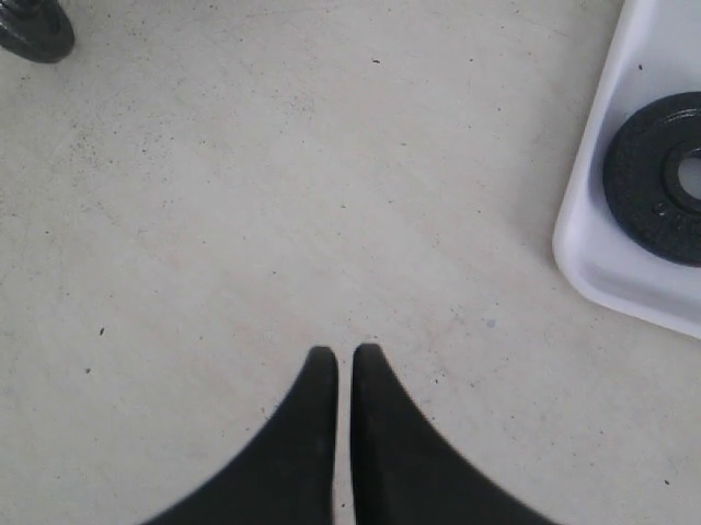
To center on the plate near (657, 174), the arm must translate right.
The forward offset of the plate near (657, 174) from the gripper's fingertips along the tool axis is 17.3 cm.
